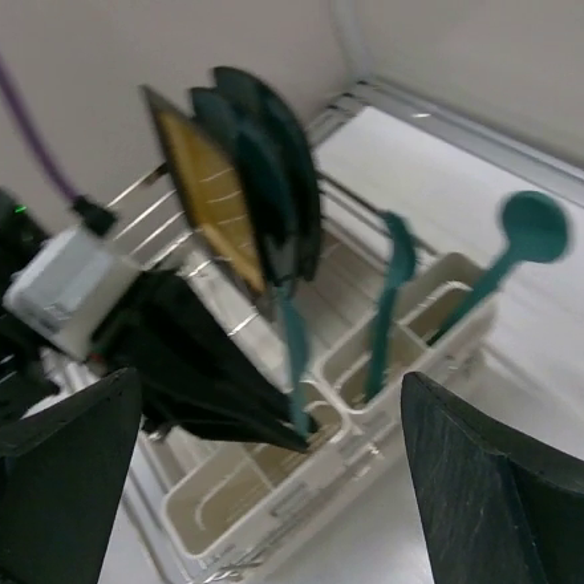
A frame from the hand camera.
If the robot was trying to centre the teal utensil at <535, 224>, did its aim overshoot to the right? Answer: No.
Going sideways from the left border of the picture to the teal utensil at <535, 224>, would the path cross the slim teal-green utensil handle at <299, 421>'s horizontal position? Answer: Yes.
